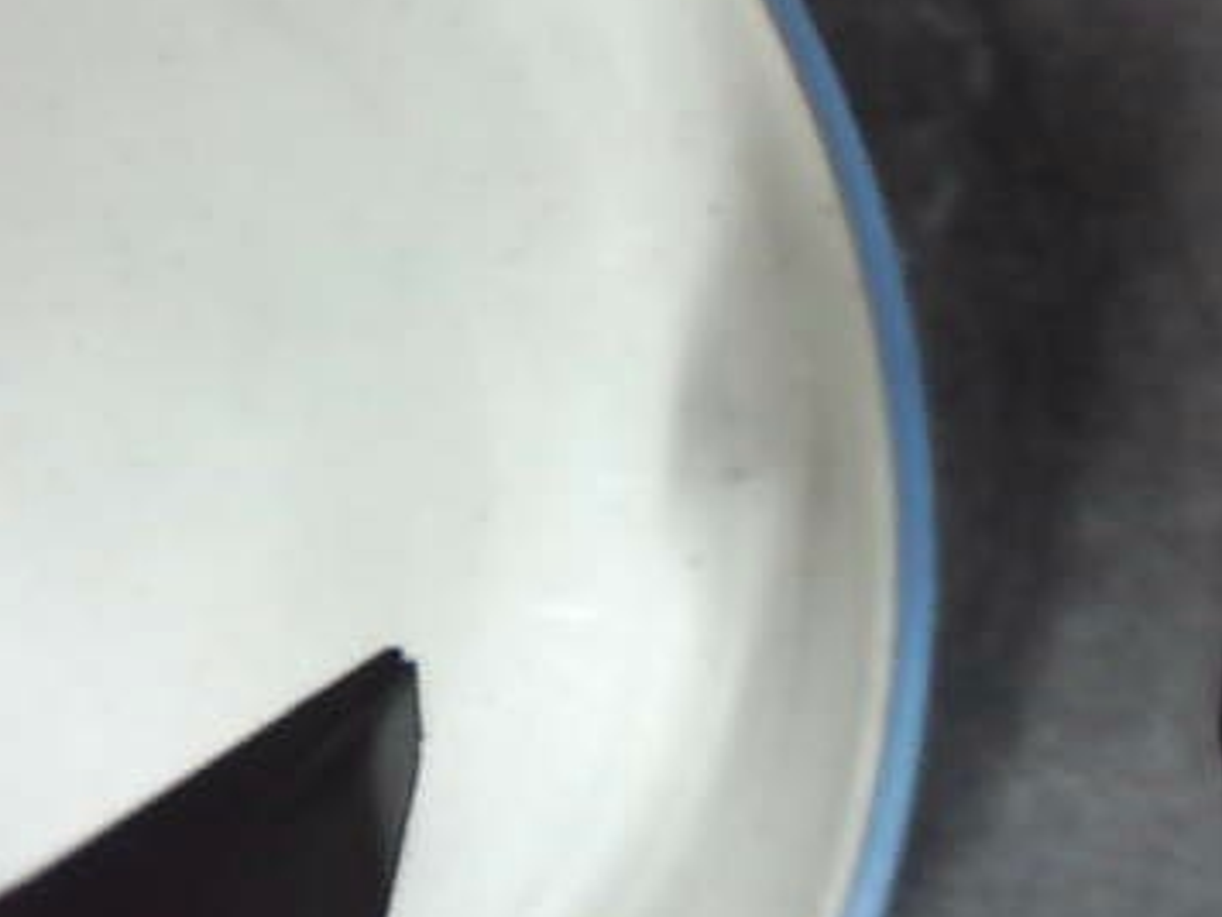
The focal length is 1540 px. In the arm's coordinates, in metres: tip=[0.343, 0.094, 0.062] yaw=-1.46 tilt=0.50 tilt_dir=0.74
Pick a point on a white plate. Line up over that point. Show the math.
White plate: pixel (173, 259)
Spot straight below the gripper: (867, 671)
Gap right in the picture ≈ -0.083 m
Gap up in the picture ≈ 0.037 m
Picture right, in the arm's axes = (cos(yaw), sin(yaw)) = (cos(-1.46), sin(-1.46)) = (0.111, -0.994)
Picture up, in the arm's axes = (-sin(yaw), cos(yaw)) = (0.994, 0.111)
Move = gap right × picture right + gap up × picture up = -0.083 × (0.111, -0.994) + 0.037 × (0.994, 0.111) = (0.028, 0.087) m
Target = tip + move = (0.343, 0.094) + (0.028, 0.087) = (0.371, 0.181) m
Length of the move = √(0.028² + 0.087²) = 0.091 m
Lined up before moving (within 0.02 m)? 0.091 ≥ 0.02, so no
